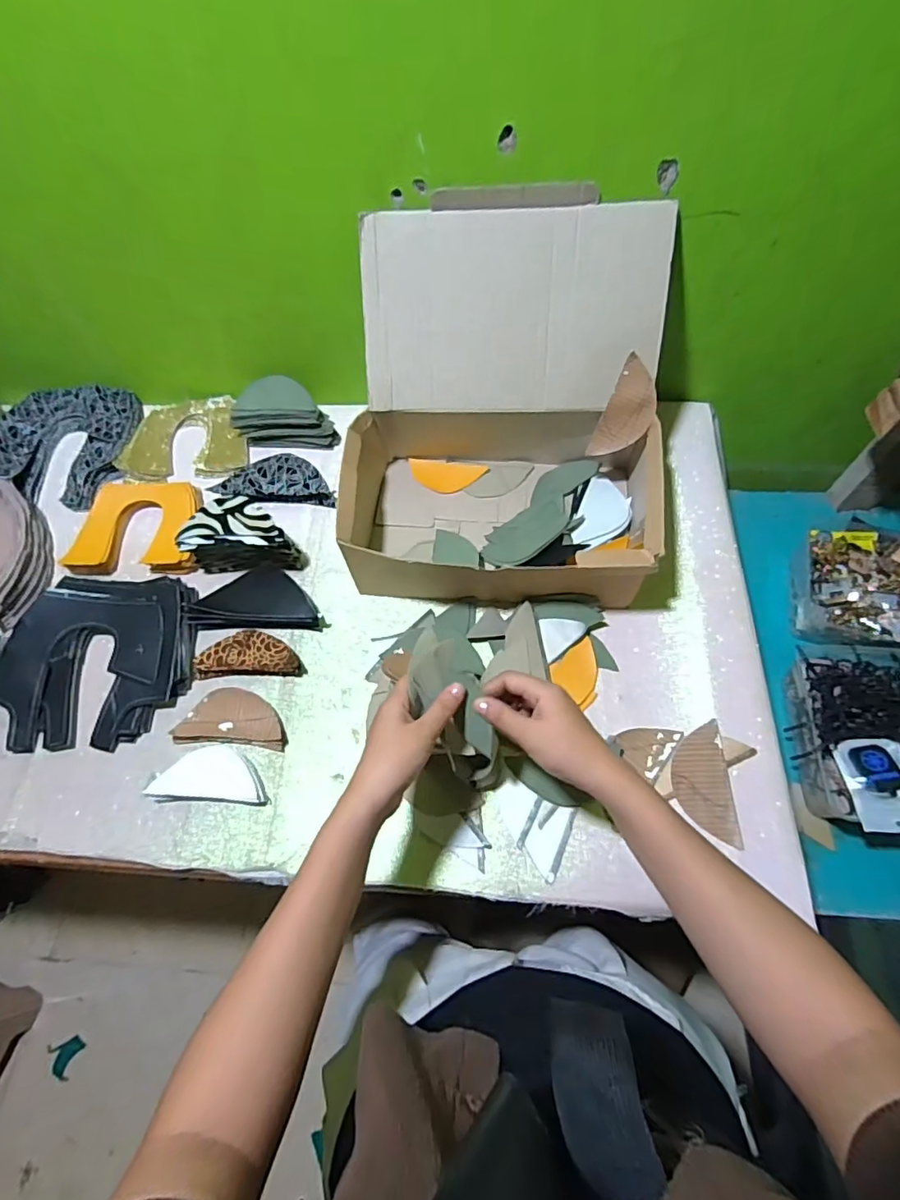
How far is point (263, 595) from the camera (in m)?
0.605
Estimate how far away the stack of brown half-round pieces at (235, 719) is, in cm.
57.3
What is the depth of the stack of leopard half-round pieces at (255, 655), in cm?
60.4
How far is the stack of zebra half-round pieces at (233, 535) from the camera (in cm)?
63.8
